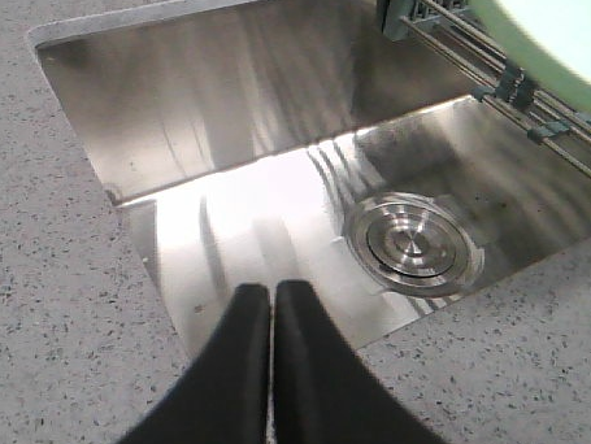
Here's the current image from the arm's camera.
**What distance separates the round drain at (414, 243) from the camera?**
25.6 in.

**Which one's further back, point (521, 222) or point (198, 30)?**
Point (521, 222).

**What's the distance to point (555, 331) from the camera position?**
12.6 in.

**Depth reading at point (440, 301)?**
24.0 in.

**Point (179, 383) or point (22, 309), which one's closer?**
Point (179, 383).

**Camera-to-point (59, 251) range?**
13.0 in.

